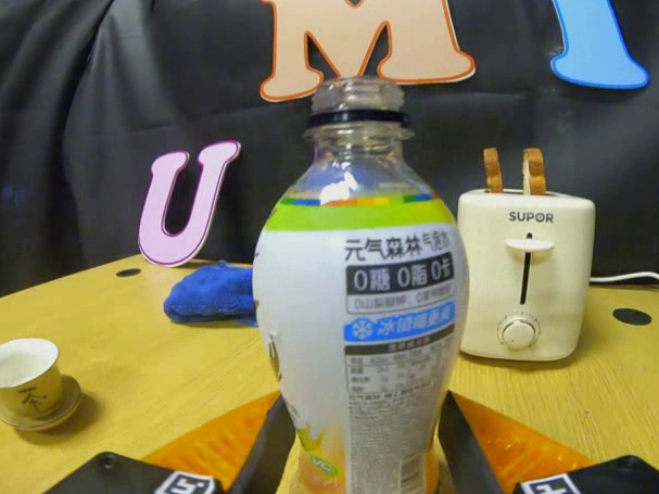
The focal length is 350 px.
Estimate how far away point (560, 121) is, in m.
0.521
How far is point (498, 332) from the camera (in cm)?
29.0
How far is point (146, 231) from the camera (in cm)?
77.6
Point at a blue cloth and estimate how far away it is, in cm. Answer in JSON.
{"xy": [213, 294], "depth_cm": 39.1}
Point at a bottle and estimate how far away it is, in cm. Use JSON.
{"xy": [357, 253], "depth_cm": 8.2}
